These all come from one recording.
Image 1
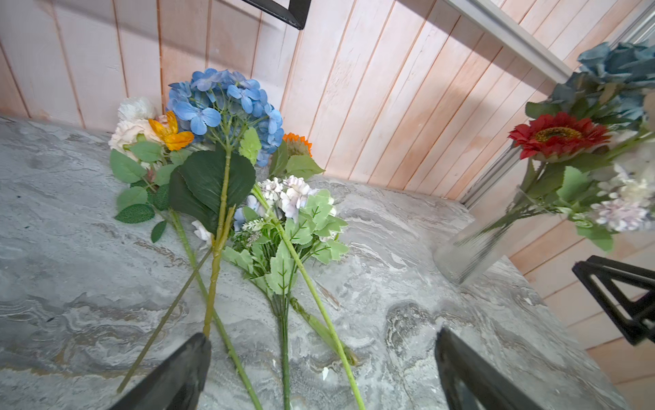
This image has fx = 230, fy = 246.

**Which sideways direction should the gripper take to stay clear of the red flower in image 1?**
left

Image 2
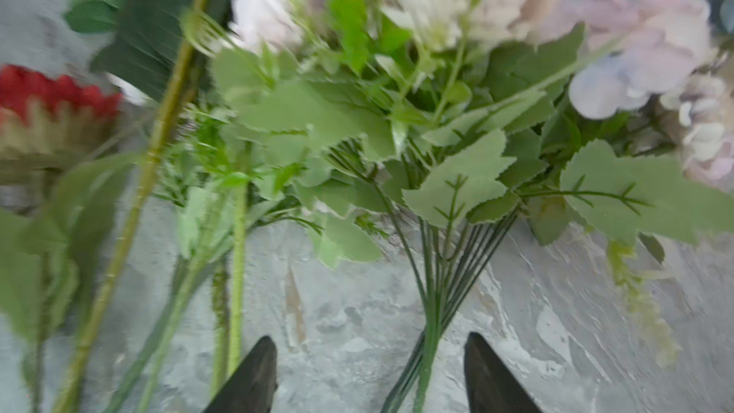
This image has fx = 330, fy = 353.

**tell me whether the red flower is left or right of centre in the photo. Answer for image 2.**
left

